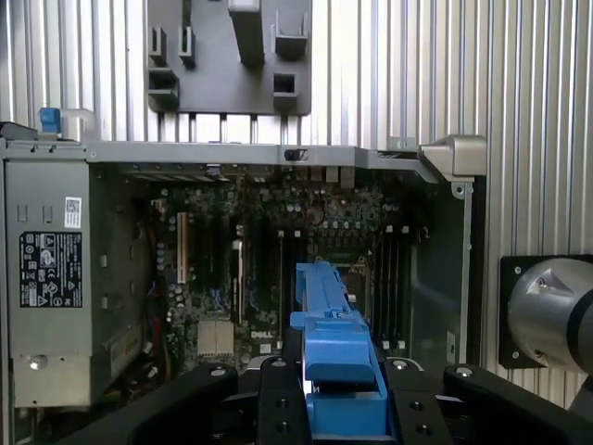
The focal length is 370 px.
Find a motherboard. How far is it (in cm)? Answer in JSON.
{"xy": [215, 297], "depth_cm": 46.3}
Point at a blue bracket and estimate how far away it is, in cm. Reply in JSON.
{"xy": [340, 356], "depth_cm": 10.7}
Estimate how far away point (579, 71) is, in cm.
50.9
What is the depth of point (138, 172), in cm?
34.7
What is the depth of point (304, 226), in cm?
46.7
